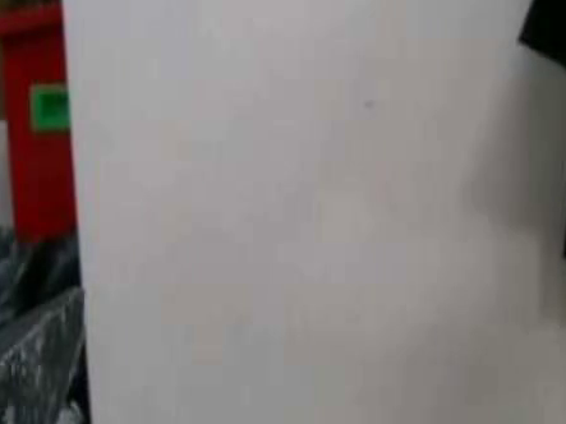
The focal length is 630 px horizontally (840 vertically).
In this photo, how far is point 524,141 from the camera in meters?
0.50

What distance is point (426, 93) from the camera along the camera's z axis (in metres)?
0.52

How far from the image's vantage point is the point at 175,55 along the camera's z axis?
55.7 centimetres

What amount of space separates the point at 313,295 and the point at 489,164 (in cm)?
16.8

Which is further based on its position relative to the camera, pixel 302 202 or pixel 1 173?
pixel 1 173

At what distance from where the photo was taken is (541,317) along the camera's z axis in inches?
20.12

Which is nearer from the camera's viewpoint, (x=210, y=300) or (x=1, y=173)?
(x=210, y=300)

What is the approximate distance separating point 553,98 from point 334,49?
17.6 cm

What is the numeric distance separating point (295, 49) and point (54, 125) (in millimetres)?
352

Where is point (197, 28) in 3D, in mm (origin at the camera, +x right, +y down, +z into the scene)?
(-72, -116, 551)

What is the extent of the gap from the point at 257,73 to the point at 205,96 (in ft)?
0.16

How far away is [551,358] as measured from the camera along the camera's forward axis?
20.15 inches

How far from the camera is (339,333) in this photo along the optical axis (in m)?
0.55

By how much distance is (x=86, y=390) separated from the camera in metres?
0.61

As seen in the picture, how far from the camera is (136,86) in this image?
567 millimetres

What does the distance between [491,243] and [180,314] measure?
0.28m

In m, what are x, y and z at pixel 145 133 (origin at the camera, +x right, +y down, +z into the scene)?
(-0.122, -0.052, 0.568)

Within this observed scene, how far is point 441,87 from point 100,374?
369 mm

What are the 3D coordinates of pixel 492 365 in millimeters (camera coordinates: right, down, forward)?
(179, 98, 522)

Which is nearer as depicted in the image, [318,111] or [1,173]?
[318,111]

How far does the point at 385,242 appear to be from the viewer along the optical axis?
532 mm
